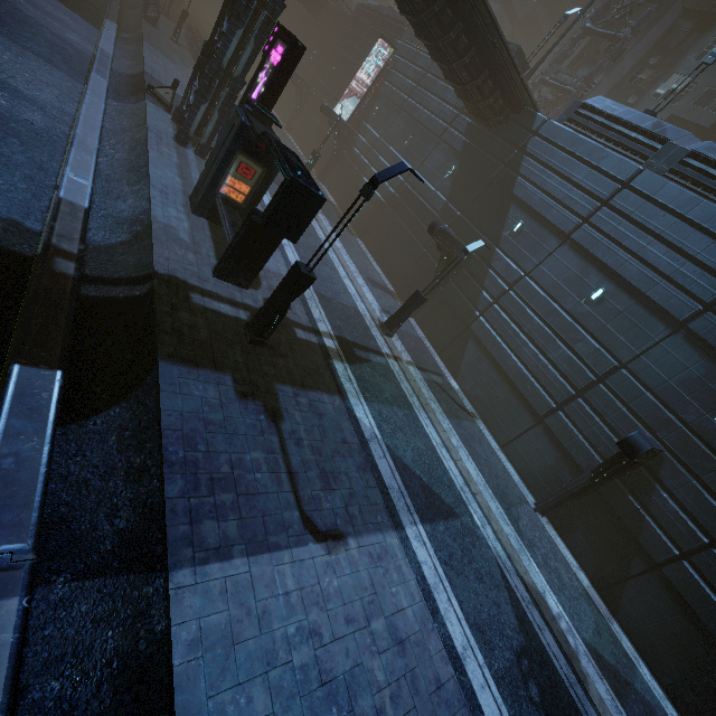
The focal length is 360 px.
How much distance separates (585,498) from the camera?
14.0 metres

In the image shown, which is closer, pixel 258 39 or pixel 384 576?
pixel 384 576

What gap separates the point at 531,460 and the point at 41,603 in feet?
52.8

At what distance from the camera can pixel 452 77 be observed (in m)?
18.6

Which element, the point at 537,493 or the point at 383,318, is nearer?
the point at 537,493

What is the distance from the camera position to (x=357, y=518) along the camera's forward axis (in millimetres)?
7773

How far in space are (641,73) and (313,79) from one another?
2977 centimetres

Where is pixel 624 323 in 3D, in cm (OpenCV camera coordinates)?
(1071, -137, 1437)

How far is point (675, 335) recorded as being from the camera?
13219 mm

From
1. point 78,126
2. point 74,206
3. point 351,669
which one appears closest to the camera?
point 351,669

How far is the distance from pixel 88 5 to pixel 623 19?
136ft

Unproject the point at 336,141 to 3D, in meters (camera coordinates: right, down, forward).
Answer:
(-1.82, -18.09, 29.92)

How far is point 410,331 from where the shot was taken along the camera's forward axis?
64.0 feet

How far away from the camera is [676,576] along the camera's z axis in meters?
11.7

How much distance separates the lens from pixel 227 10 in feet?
47.2

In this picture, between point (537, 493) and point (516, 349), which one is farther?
point (516, 349)

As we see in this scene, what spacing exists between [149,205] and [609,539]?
1949 cm

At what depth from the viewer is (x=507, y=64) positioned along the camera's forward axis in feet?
58.2

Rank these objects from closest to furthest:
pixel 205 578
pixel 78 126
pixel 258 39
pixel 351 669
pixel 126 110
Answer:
pixel 205 578
pixel 351 669
pixel 78 126
pixel 258 39
pixel 126 110

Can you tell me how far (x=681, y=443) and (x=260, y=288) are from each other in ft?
50.2

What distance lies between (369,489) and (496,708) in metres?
4.61

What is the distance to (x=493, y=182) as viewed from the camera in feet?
65.7

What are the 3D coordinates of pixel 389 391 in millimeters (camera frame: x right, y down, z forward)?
(1158, 1198, 13000)
